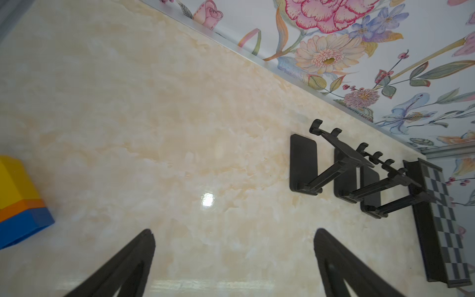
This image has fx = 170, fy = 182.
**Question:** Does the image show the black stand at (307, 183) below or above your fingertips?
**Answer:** The black stand at (307, 183) appears above the fingertips in the image.

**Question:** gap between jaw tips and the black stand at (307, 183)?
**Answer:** 287 millimetres in a straight line.

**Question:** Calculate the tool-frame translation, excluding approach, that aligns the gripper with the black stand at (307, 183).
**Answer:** The gripper should go 148 millimetres to the right and 131 millimetres down.

